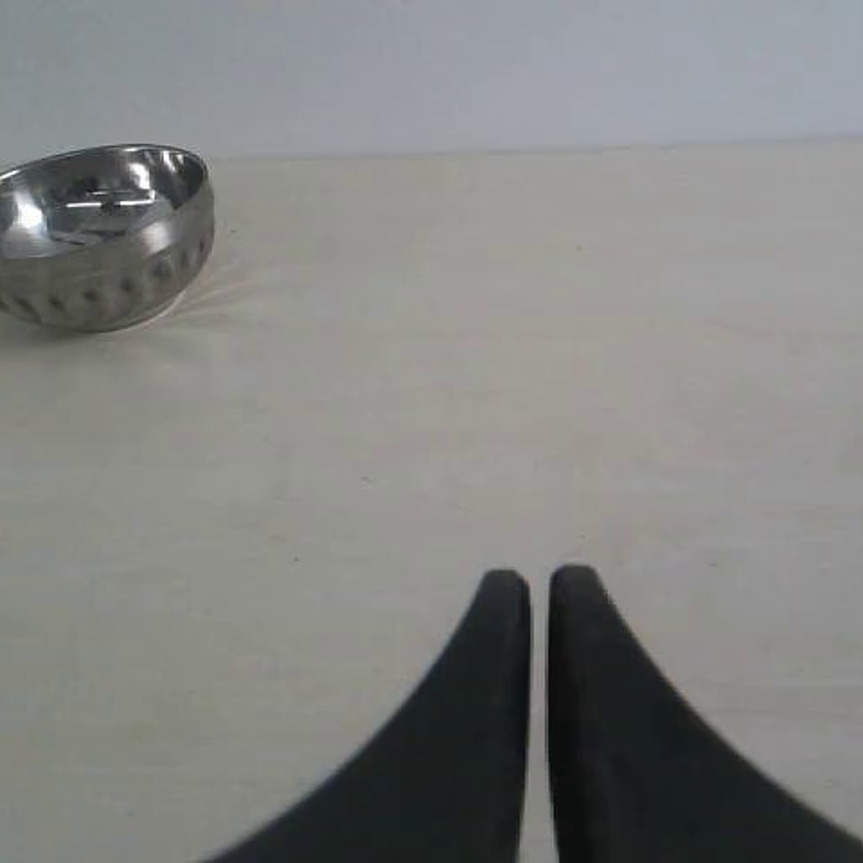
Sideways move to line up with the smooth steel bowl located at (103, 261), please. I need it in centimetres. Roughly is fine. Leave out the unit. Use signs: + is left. +21
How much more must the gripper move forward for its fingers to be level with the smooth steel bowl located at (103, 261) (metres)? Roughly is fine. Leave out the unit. 0.33
